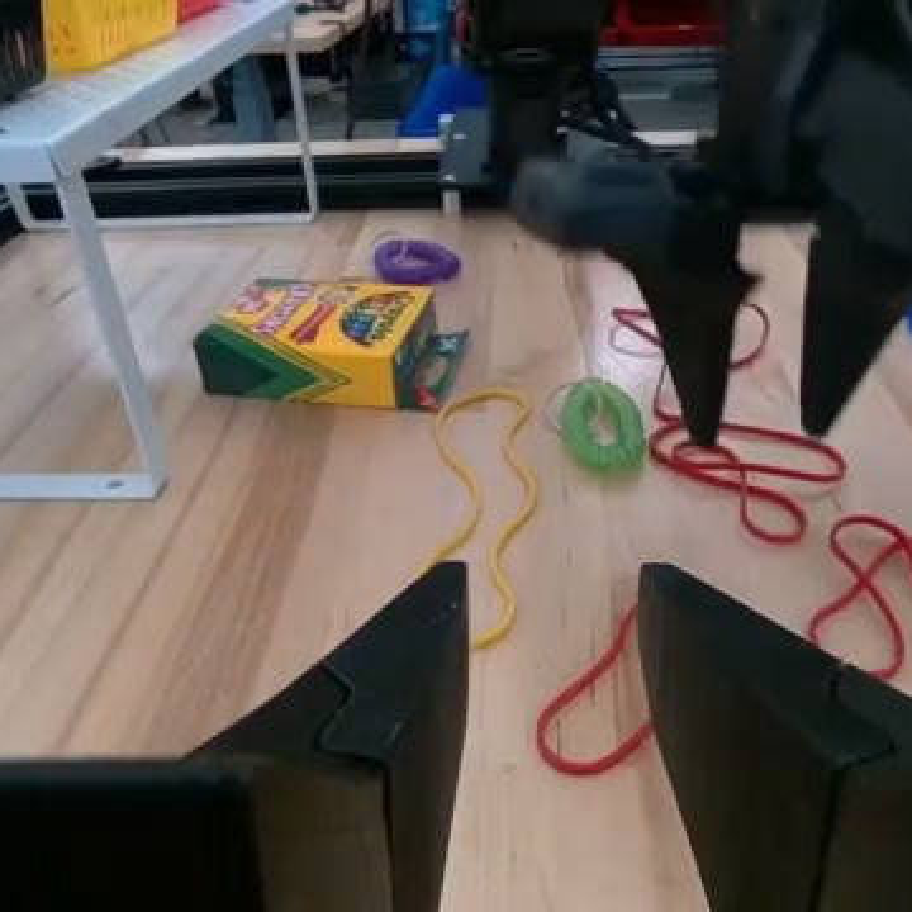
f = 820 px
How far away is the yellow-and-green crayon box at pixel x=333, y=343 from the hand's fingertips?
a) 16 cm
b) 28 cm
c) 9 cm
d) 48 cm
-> b) 28 cm
